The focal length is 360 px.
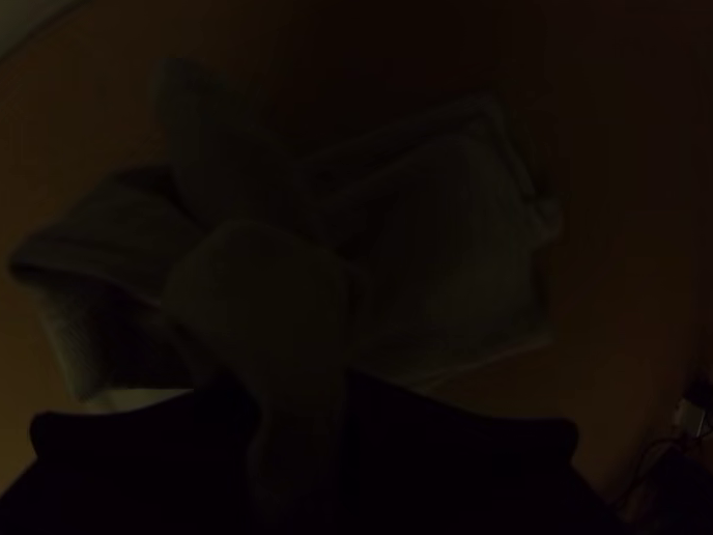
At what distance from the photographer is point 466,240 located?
19.2 centimetres

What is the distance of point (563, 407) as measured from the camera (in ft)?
0.922

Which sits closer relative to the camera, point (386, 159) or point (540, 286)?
point (386, 159)

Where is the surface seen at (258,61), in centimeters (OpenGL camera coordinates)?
(-6.0, 13.8, -20.4)

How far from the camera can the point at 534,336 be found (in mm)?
234

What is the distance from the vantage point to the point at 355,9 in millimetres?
211

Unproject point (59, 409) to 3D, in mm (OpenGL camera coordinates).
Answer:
(-236, -117, -199)

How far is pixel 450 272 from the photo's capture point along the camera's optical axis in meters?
0.192

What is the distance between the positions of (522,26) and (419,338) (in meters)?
0.279

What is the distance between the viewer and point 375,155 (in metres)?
0.183

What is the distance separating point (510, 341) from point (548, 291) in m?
0.078

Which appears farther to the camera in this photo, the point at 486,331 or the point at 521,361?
the point at 521,361

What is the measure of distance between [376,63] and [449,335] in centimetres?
18.2

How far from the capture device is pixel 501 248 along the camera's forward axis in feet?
0.651

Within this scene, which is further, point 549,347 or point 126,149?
point 549,347

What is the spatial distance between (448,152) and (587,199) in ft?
0.555

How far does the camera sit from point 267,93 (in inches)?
8.16

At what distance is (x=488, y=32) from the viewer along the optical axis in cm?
23.1

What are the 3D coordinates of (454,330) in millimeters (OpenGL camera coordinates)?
(57, -35, -199)

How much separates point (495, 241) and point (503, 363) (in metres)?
0.106

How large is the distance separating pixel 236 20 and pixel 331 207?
0.160 meters
